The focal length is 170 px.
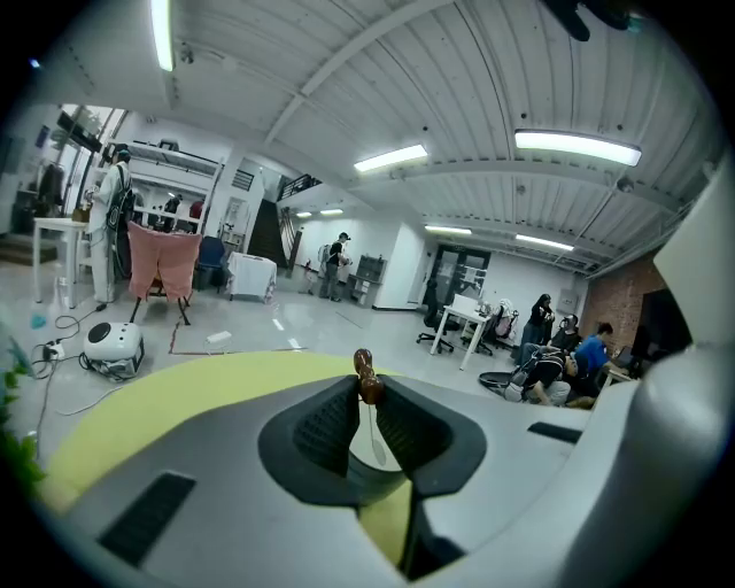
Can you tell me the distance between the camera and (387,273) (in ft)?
15.499

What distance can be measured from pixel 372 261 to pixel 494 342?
14.411 ft

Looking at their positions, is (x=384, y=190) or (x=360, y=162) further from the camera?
(x=384, y=190)

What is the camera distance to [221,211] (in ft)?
8.204

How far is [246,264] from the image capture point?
7.600 feet

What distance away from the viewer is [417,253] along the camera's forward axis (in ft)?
17.303

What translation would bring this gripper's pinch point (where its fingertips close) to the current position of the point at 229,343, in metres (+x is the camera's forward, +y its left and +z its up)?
(1.337, 1.372, -0.467)

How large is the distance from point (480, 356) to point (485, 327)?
0.624 meters

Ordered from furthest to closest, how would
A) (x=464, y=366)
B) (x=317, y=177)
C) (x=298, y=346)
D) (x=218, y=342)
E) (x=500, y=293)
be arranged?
1. (x=500, y=293)
2. (x=317, y=177)
3. (x=464, y=366)
4. (x=298, y=346)
5. (x=218, y=342)

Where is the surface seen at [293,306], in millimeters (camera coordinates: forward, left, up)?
(3170, 1372, -266)

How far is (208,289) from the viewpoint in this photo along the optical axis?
2.407 m

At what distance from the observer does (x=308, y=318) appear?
2801 millimetres

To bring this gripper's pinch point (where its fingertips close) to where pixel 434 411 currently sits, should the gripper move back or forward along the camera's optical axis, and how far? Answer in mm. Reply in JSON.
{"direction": "back", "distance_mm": 57}

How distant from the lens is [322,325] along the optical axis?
106.69 inches

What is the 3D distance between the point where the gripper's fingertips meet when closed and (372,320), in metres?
3.616

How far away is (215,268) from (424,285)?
557.5 centimetres

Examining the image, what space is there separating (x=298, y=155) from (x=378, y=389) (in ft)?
14.726

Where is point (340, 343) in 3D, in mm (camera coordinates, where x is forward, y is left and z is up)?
(2292, 340, -704)

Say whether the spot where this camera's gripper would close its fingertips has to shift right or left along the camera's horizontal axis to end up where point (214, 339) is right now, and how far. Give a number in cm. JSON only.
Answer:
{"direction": "left", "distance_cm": 146.4}

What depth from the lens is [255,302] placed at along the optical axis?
8.867 ft

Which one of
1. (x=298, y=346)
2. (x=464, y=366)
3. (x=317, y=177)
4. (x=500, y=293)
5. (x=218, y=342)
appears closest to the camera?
(x=218, y=342)

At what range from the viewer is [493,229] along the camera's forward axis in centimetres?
366.8

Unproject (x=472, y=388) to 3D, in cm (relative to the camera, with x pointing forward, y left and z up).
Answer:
(189.2, -139.1, -126.1)

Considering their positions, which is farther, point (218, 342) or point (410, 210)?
point (410, 210)

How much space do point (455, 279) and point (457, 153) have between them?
3793mm

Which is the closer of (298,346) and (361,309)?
(298,346)

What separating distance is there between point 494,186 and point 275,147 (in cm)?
430.4
